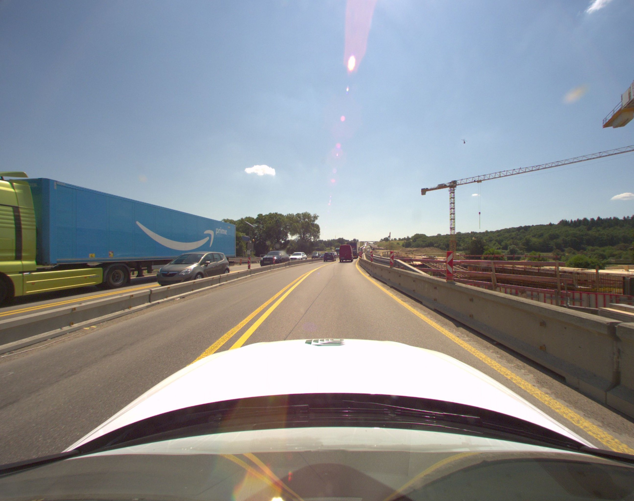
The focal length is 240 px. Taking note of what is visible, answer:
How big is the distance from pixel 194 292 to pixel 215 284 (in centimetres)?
175

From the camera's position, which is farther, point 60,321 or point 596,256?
point 596,256

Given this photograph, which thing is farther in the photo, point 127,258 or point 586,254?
point 586,254

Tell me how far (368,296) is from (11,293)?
10.9 meters

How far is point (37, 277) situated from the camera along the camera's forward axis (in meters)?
7.63

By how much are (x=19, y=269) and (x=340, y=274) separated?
13.8 meters

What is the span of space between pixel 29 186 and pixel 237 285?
7.91 m

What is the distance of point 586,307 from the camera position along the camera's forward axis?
7641mm

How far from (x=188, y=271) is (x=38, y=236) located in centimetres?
459

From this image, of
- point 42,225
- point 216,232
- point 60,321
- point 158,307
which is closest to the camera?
point 60,321

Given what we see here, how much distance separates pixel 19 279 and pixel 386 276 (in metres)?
12.8

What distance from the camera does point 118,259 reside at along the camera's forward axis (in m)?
10.5

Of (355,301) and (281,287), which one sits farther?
(281,287)

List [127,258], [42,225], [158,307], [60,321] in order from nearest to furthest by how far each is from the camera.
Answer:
[60,321]
[158,307]
[42,225]
[127,258]

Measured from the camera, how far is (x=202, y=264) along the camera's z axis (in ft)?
36.7

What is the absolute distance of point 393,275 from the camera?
10.00 metres

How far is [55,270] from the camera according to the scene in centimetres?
881

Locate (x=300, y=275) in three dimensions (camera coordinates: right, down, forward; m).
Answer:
(-1.38, 1.70, 15.49)

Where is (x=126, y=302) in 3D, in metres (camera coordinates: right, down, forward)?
(-4.87, 1.32, 5.93)

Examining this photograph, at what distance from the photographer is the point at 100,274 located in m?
9.70

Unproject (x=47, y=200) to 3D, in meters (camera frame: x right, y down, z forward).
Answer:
(-9.16, -1.61, 7.93)

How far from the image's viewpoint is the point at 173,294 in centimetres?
766

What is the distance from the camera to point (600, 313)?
6.67 m
